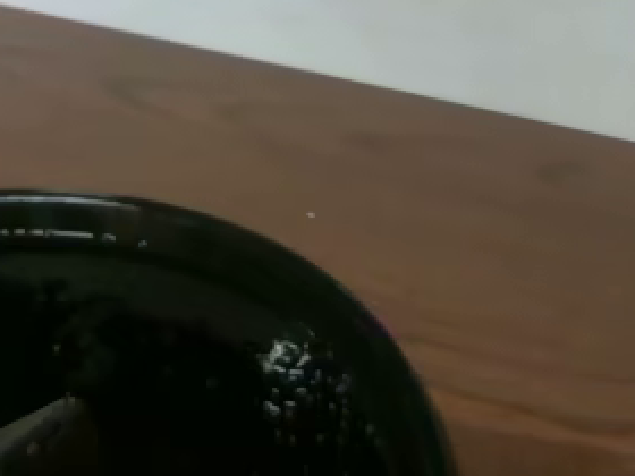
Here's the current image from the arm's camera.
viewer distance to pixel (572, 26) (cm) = 54
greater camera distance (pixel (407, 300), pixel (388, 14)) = pixel (388, 14)
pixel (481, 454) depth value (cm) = 31
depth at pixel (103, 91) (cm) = 58
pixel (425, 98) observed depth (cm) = 62
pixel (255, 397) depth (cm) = 33
